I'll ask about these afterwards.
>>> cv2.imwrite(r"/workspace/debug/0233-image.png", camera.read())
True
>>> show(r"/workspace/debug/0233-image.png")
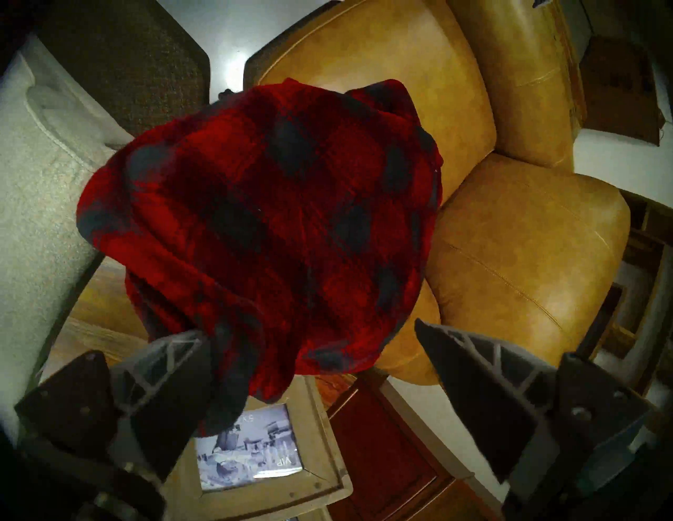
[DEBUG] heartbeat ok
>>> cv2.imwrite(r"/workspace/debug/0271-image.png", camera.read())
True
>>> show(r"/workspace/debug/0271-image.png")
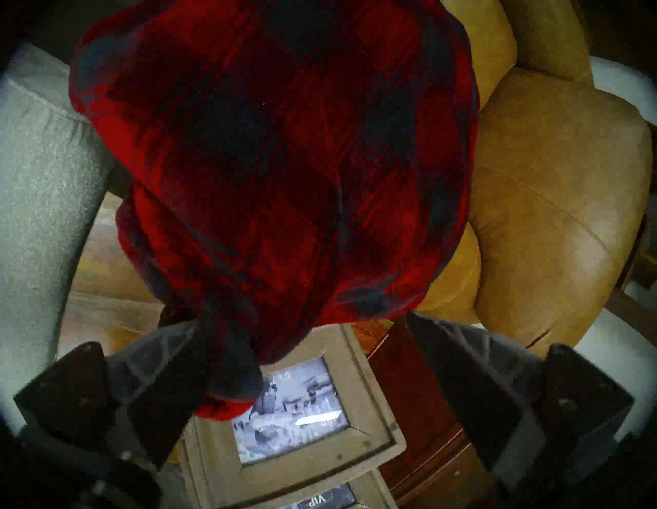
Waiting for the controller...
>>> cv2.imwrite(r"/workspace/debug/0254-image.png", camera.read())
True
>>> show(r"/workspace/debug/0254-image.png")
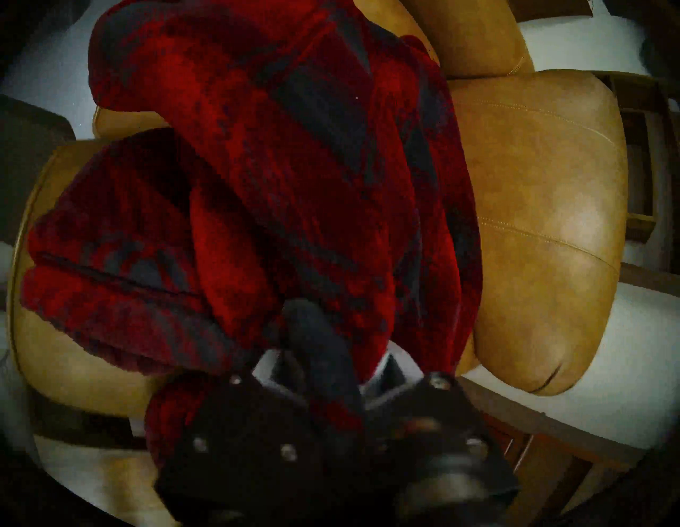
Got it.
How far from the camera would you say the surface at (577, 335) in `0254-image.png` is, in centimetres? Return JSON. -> {"value_cm": 41.7}
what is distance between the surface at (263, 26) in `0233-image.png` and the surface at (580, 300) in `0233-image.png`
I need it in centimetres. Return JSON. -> {"value_cm": 117.4}
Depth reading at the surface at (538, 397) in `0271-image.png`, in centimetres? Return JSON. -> {"value_cm": 4.9}
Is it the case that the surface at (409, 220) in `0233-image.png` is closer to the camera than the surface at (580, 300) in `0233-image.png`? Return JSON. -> {"value": true}
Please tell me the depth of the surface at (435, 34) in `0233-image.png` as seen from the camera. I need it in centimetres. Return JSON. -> {"value_cm": 49.9}
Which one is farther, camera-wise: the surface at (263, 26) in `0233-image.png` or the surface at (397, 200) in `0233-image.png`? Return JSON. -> {"value": "surface at (263, 26) in `0233-image.png`"}
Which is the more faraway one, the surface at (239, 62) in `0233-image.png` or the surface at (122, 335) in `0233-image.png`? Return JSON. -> {"value": "surface at (239, 62) in `0233-image.png`"}
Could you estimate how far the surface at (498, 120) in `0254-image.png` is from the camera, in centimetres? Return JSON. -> {"value_cm": 50.6}
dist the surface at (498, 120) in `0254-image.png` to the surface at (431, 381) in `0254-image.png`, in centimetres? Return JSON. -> {"value_cm": 63.4}
